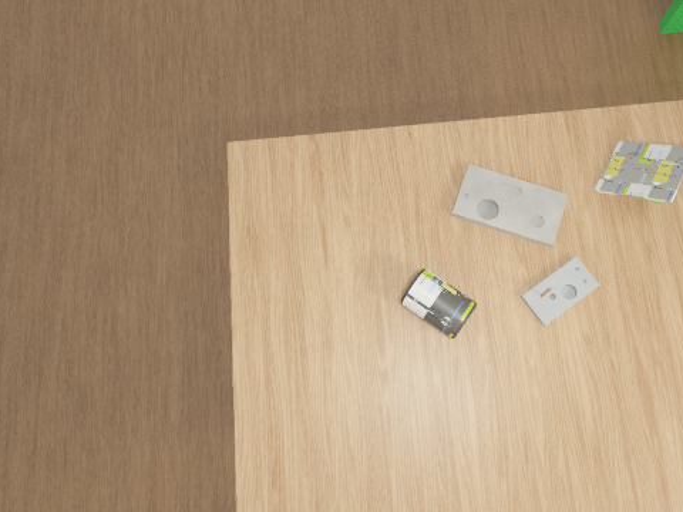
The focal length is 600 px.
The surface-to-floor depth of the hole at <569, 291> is 0.4 inches.
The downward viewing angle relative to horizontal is 75 degrees.
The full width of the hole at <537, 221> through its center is 0.9 inches.
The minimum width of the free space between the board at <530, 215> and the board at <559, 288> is 1.5 inches.
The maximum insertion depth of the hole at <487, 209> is 0.6 inches.
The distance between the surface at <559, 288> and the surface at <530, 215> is 5.5 inches.
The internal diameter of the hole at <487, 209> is 1.6 inches.
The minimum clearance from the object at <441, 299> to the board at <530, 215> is 4.7 inches.
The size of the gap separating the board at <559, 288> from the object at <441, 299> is 3.4 inches.
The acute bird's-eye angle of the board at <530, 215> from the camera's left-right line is 20 degrees.
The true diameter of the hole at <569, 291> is 1.1 inches.
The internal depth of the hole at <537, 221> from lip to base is 0.2 inches.
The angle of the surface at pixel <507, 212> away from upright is 89 degrees.
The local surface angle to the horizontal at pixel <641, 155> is 39 degrees.
